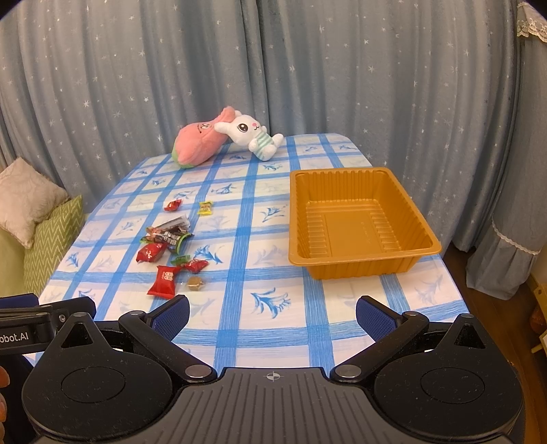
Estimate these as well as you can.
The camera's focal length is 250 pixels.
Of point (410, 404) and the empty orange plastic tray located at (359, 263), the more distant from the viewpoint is the empty orange plastic tray located at (359, 263).
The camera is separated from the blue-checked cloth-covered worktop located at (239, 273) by 15.8 in.
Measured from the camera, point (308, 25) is 26.8 in away.
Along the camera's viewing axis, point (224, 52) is 27.0 in out.
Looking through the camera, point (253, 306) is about 13.8 in away.
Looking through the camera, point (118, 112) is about 32.9 in away.
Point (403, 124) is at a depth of 36.1 in.
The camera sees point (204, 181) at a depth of 26.3 in.
